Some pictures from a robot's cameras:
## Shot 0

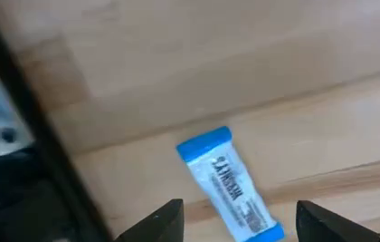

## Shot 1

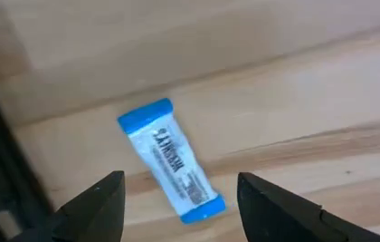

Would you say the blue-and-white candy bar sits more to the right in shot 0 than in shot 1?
yes

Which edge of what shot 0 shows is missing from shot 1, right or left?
left

